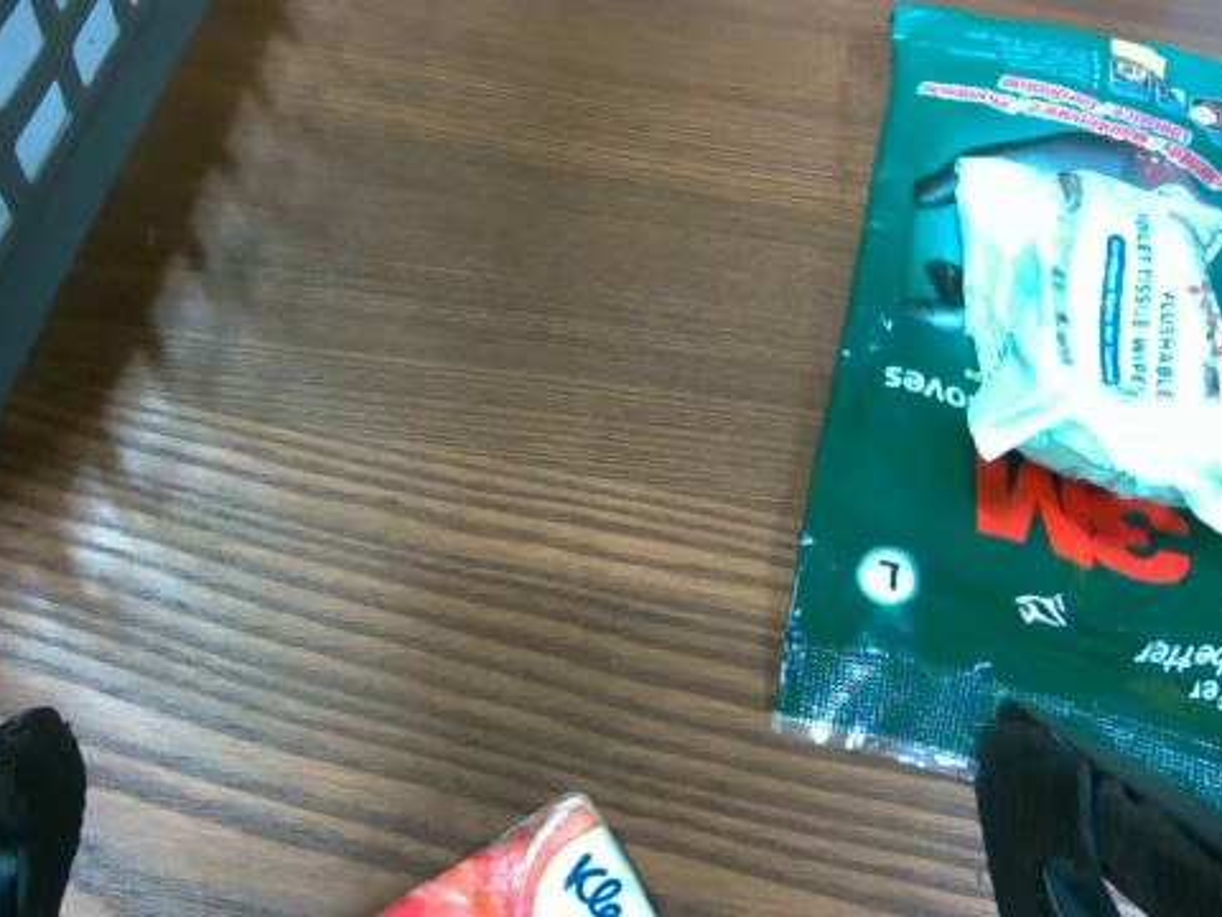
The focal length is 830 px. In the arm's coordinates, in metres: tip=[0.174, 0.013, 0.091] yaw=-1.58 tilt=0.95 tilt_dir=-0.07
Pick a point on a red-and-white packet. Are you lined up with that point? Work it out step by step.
Red-and-white packet: pixel (556, 869)
Going straight down, the gripper lands at: (503, 824)
Error right in the picture ≈ 0.011 m
Error up in the picture ≈ -0.009 m
Picture right, in the arm's axes = (cos(yaw), sin(yaw)) = (cos(-1.58), sin(-1.58)) = (-0.009, -1.000)
Picture up, in the arm's axes = (-sin(yaw), cos(yaw)) = (1.000, -0.009)
Move = error right · picture right + error up · picture up = 0.011 · (-0.009, -1.000) + (-0.009) · (1.000, -0.009) = (-0.009, -0.011) m
New position = tip + move = (0.174, 0.013) + (-0.009, -0.011) = (0.165, 0.002) m
Length of the move = √((-0.009)² + (-0.011)²) = 0.014 m
Lined up (within 0.02 m)? 0.014 < 0.02, so yes
